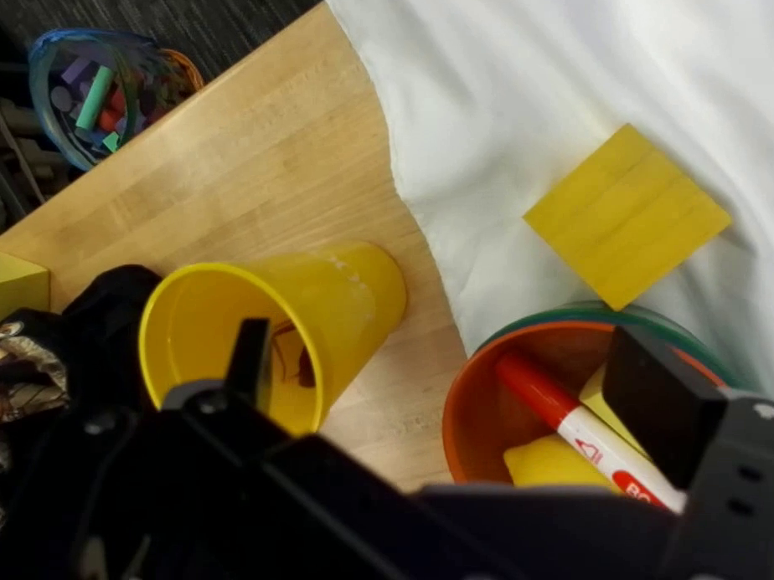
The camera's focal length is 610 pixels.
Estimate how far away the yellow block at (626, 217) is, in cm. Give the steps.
Real size ~ 5.0 cm
Edge pixels: (577, 167), (675, 267)
Size in pixels = sqrt((675 - 577)**2 + (267 - 167)**2) = 140 px
Distance = focal length * real size / size in pixels = 610 * 5.0 / 140 = 21.8 cm
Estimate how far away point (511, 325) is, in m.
0.250
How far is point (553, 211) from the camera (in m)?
0.234
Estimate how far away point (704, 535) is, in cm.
7.6
